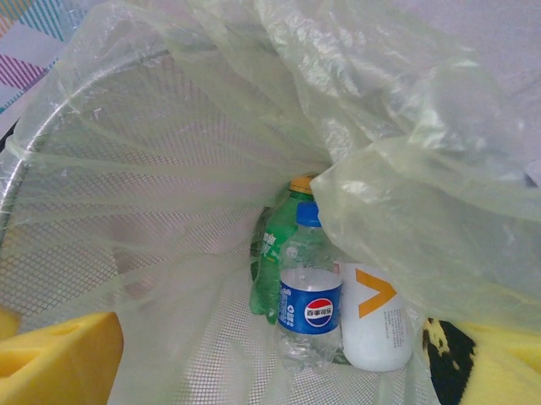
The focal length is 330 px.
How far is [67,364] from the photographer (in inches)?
2.76

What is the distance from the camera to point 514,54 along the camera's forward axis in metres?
0.298

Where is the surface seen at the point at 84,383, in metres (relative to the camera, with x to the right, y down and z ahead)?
(-0.042, 0.042, 0.076)

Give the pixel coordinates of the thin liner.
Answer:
[406, 169]

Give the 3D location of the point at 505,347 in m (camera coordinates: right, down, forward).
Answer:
(0.049, 0.030, 0.068)

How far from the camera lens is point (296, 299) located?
0.280 metres

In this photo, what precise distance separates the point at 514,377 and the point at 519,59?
0.338m

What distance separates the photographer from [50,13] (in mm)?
523

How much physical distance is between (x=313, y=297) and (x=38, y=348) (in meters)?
0.229

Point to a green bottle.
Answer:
(272, 245)

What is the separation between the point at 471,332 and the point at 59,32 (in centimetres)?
70.9

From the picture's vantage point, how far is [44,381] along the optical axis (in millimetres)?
63

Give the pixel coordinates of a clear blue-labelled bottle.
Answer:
(310,308)

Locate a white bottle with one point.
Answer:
[376, 321]

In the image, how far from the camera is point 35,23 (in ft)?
1.749

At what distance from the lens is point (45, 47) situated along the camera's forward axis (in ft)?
1.924

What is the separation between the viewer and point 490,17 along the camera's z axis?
305 millimetres

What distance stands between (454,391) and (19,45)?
747 mm
